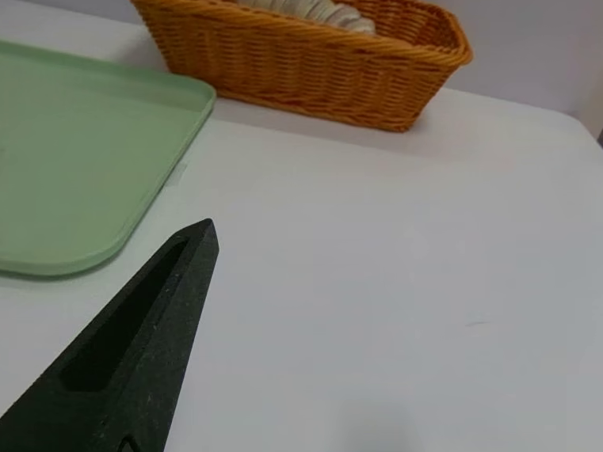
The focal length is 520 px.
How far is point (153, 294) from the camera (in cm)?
9.5
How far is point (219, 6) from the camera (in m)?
0.387
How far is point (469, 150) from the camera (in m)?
0.485
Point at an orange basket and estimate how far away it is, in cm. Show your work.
Location: (300, 57)
Edge pixels: (135, 9), (451, 75)
Size in pixels = √((451 - 135)² + (75 - 9)²) = 323 px
Real size ≈ 25.7 cm
Depth = focal length × real size / size in pixels = 520 × 25.7 / 323 = 41.4 cm
